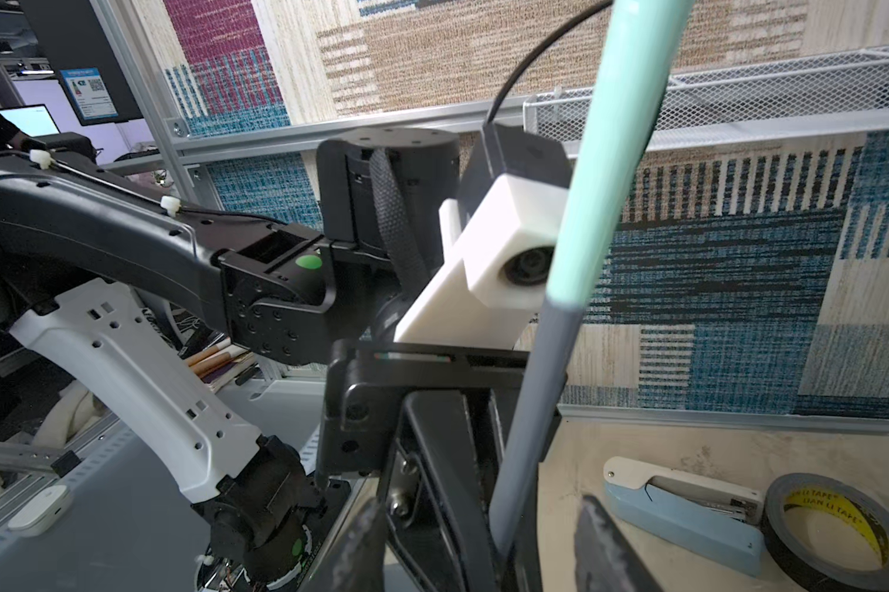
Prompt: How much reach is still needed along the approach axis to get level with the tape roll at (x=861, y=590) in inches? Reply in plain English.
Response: Roughly 5.2 inches.

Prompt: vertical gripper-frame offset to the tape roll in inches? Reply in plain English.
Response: Approximately 10.1 inches down.

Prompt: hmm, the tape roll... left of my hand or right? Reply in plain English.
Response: Right, that's it.

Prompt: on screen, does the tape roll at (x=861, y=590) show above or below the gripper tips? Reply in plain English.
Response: In the photo, the tape roll at (x=861, y=590) is below the gripper tips.

